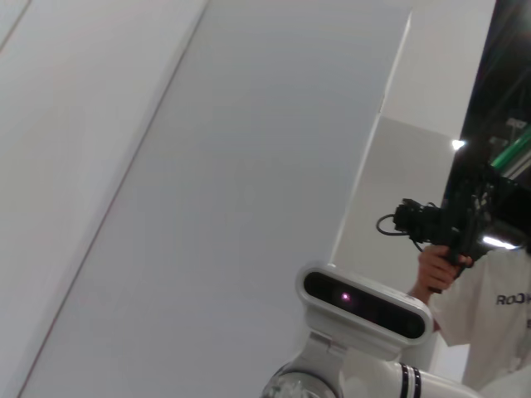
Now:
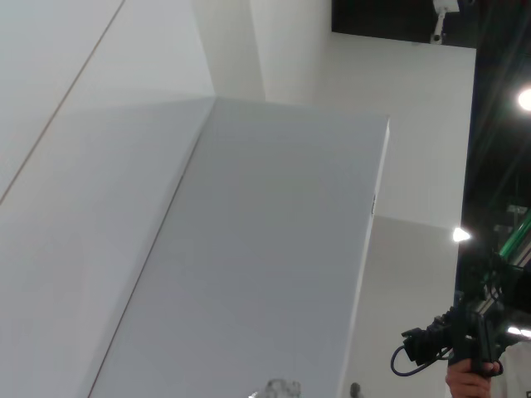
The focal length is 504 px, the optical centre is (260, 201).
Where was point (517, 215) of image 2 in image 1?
[515, 129]
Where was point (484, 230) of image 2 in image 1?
[481, 140]
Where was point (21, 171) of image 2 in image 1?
[18, 29]
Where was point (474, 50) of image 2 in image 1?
out of view
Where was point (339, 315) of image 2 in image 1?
[333, 212]
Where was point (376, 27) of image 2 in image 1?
out of view
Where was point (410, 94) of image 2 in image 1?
out of view
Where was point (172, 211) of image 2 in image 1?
[172, 90]
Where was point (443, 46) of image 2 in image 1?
out of view
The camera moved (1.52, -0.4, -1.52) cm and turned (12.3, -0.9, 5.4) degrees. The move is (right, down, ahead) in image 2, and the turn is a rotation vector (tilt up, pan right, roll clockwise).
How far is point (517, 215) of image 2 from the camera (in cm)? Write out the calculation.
Match in image 1: (515, 129)
Lens distortion: small
Corrected for the turn = (515, 129) rotated by (-12.3, 0.9, -5.4) degrees = (519, 214)
Disparity in x = 519 - 517 = 2 px, too small to triangulate
Depth ≈ 424.6 cm
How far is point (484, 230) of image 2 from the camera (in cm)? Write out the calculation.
Match in image 1: (481, 140)
Lens distortion: small
Corrected for the turn = (481, 140) rotated by (-12.3, 0.9, -5.4) degrees = (487, 227)
Disparity in x = 487 - 484 = 3 px, too small to triangulate
Depth ≈ 441.7 cm
